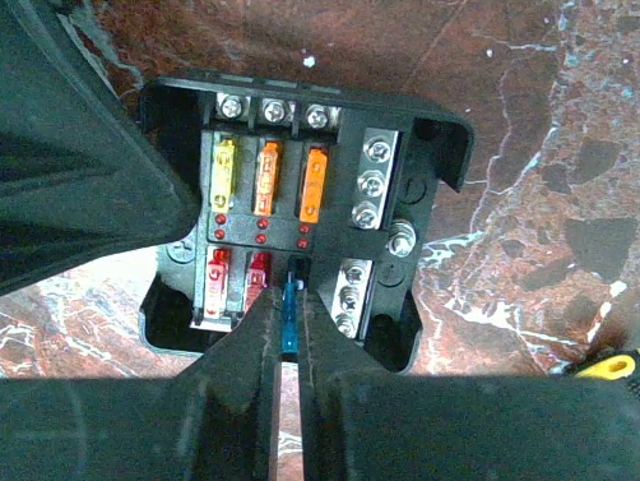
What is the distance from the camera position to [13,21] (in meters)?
0.084

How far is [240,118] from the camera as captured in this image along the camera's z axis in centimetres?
13.6

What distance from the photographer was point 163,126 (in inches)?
5.56

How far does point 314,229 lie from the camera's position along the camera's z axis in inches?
5.73

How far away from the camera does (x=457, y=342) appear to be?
0.198 meters

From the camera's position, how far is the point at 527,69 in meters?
0.156

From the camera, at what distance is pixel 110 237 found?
124mm

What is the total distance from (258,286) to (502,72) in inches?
3.94

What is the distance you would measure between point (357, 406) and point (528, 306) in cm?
17.8

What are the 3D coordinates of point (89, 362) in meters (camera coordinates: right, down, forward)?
(-0.093, 0.049, 0.197)

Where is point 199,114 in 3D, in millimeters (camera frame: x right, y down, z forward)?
(-34, -36, 139)

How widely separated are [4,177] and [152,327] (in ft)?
0.256

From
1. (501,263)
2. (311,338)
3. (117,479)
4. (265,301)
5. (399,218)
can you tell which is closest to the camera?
(117,479)

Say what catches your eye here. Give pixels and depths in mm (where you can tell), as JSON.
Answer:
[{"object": "thin blue fuse", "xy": [290, 300]}, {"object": "fuse box", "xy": [445, 148], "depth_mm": 138}, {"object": "yellow-and-black screwdriver", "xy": [617, 374]}]

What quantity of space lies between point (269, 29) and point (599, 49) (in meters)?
0.100

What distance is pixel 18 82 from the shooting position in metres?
0.090

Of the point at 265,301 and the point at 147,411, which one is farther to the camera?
the point at 265,301
